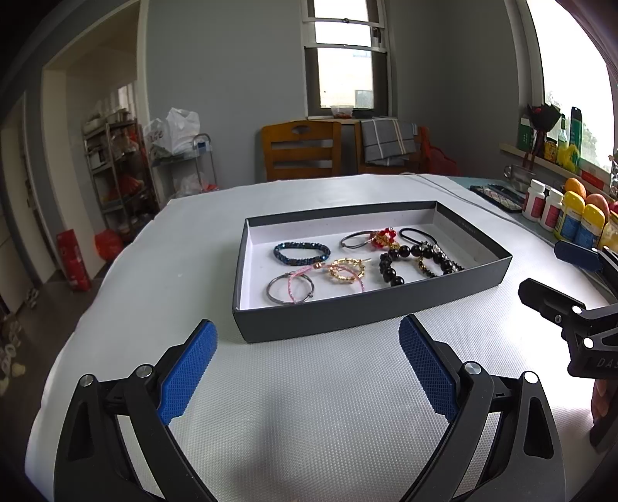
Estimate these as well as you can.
Q: Which one is more distant from the lens: the white textured cover @ (x=309, y=406) or point (x=363, y=163)?
A: Point (x=363, y=163).
Q: Which one is more distant from the lens: point (x=413, y=389) or the shallow dark grey cardboard tray @ (x=370, y=305)?
A: The shallow dark grey cardboard tray @ (x=370, y=305).
Q: Which one is more distant from the lens: point (x=483, y=163) or point (x=376, y=248)?
A: Point (x=483, y=163).
Q: Which one is more distant from the lens: point (x=339, y=298) or point (x=133, y=268)?
A: Point (x=133, y=268).
Q: the depth at point (x=140, y=248), in metres?
A: 0.339 metres.
Q: What is the Euclidean distance between the white textured cover @ (x=309, y=406) and the shallow dark grey cardboard tray @ (x=370, y=305), in metres?
A: 0.090 metres.
